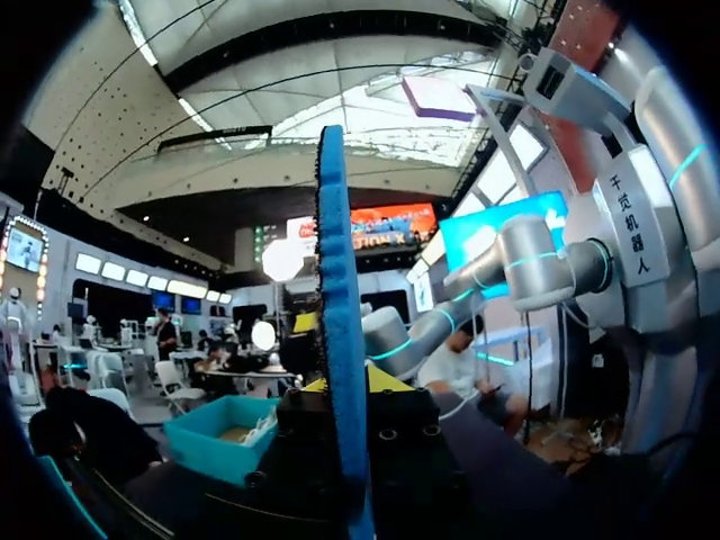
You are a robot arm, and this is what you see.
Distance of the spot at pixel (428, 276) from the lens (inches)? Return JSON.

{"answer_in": 255.1}

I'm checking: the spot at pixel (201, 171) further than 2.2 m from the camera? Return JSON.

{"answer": true}

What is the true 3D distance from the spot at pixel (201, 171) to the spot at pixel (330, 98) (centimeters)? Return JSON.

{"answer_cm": 343.8}

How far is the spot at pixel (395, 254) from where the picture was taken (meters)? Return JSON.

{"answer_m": 6.848}

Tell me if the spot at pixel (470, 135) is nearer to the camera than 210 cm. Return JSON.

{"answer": false}

